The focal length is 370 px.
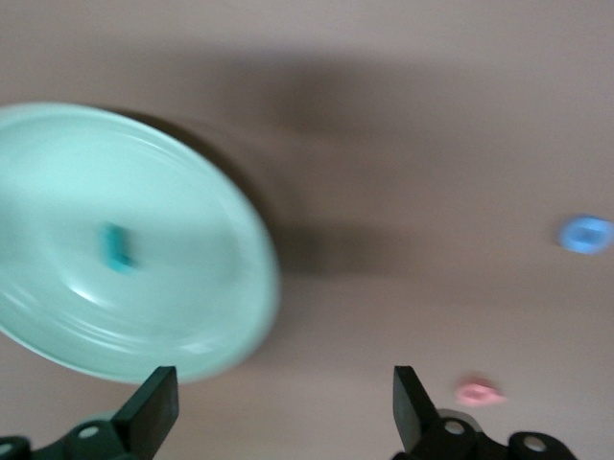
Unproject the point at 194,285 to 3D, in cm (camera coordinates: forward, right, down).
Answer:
(24.9, -7.8, 3.4)

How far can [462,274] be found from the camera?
0.835 ft

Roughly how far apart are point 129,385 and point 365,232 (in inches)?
9.41

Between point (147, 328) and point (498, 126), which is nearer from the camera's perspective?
point (498, 126)

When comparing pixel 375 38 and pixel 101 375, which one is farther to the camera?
pixel 101 375

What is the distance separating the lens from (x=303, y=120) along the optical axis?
206 mm

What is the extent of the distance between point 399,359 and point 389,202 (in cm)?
13.8

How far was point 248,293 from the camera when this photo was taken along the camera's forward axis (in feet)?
0.80

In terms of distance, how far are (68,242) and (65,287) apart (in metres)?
0.04

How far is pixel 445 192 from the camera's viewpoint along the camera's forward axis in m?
0.23

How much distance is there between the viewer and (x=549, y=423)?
33.1 centimetres

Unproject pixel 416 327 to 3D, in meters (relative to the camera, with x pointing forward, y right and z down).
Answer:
(0.277, 0.080, 0.070)

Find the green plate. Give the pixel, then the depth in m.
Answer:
(154, 172), 0.211 m

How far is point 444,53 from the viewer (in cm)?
18.9

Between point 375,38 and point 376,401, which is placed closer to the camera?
point 375,38

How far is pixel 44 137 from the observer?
20.1 cm

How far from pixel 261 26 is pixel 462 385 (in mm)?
303

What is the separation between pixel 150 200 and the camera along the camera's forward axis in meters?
0.22
